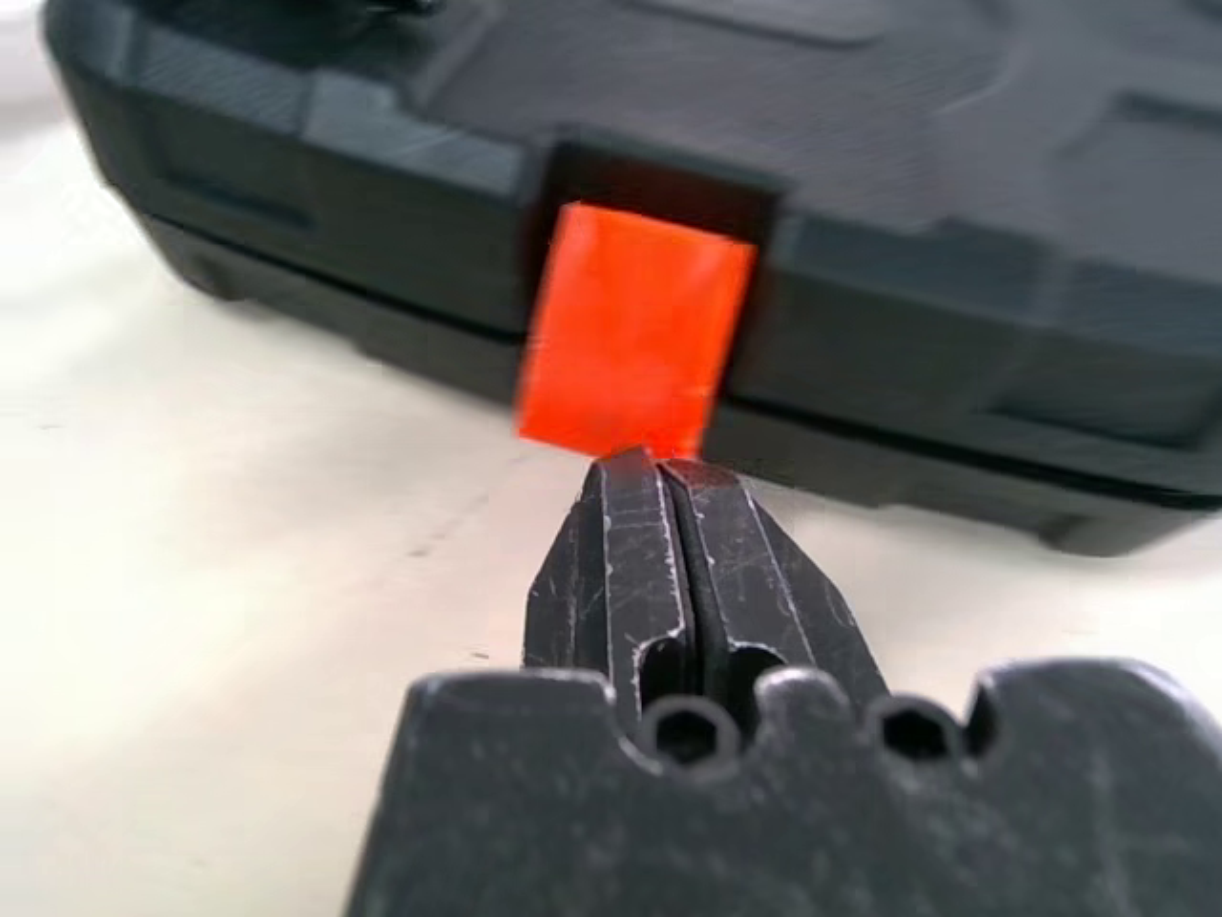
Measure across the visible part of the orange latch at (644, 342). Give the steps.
Real span ~ 2.8 cm
Endpoints: (532, 314), (725, 363)
Span in pixels = sqrt((725 - 532)**2 + (363 - 314)**2) = 199 px
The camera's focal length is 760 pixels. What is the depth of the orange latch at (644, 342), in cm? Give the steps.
Distance from the camera = focal length * real span / span in pixels = 760 * 2.8 / 199 = 10.7 cm
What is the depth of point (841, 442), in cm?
12.0
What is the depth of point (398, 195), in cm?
11.1
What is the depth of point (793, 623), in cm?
6.3
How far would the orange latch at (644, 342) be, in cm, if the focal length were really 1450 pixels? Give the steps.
Distance from the camera = focal length * real span / span in pixels = 1450 * 2.8 / 199 = 20.4 cm
